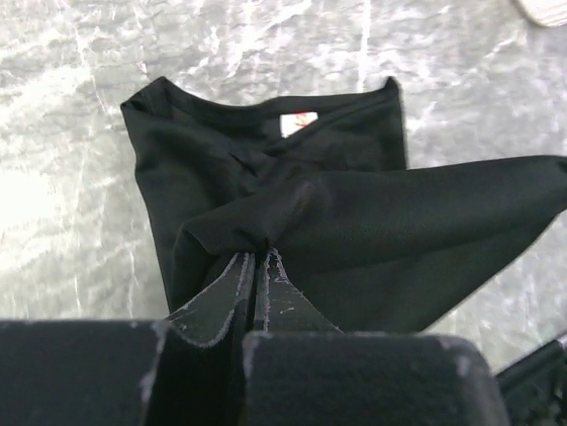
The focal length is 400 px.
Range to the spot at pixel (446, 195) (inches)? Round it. approximately 7 inches
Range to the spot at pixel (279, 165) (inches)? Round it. approximately 11 inches
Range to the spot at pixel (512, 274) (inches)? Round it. approximately 16 inches
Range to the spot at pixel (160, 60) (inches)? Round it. approximately 10 inches
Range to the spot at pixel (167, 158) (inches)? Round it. approximately 10 inches
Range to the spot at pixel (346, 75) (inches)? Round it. approximately 13 inches
